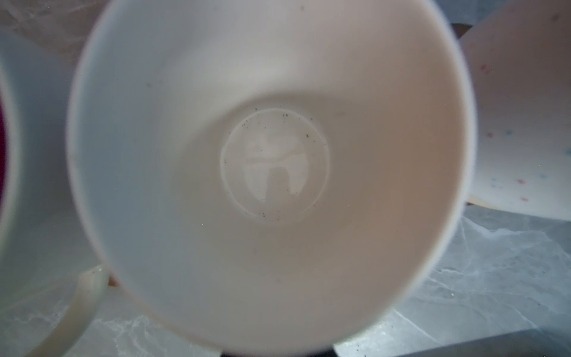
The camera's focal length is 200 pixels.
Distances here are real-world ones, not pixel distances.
Based on this photo, what's the distance between the point at x=476, y=275 and the point at x=495, y=164? A rough figure will do.
11 cm
Camera-to-point at x=423, y=339 range? A rough figure will do.
14 cm
closer to camera: the point at x=495, y=164 or the point at x=394, y=331?
the point at x=495, y=164
Given 10 cm, is the point at x=453, y=254 nearer the camera than that?
no
Need depth of the point at x=85, y=20 from the camera. A rough figure will do.
14 cm
Give the 3D distance separating the point at x=394, y=331 and the point at x=511, y=267. A rough figure will do.
9 cm
How much is the distance from the point at x=453, y=254 to the point at x=423, y=339? A rough figure will do.
6 cm
What's the z-distance of the point at x=476, y=275 from the camera? A rough figure will do.
14 cm
